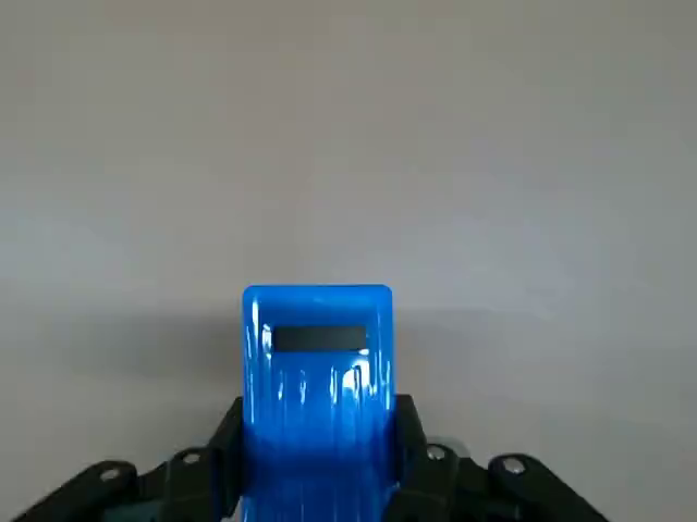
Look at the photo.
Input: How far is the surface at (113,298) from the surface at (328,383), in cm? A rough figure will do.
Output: Around 16 cm.
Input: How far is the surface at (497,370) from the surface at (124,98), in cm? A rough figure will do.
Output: Around 26 cm.
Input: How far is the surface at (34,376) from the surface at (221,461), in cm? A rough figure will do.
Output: Around 18 cm.
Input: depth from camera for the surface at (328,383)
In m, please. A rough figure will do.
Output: It's 0.13 m away.
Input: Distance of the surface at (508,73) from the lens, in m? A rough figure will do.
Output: Somewhere near 0.24 m.
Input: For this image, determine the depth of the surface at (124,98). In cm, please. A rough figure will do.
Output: About 25 cm from the camera.
